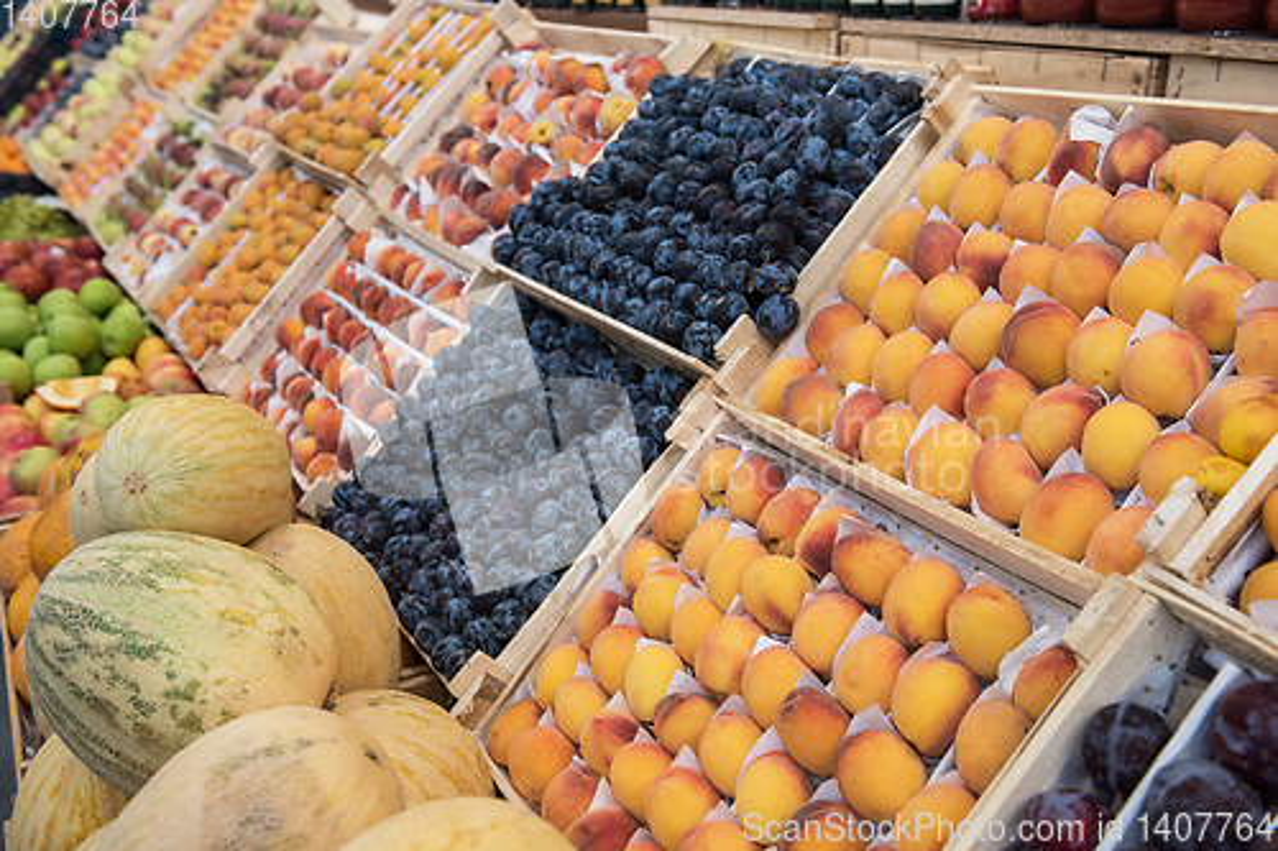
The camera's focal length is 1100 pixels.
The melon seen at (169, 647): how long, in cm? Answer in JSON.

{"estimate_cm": 22.5}

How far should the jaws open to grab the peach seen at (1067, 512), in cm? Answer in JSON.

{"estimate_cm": 7.4}

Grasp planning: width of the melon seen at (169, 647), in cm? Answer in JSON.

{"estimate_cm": 16.0}

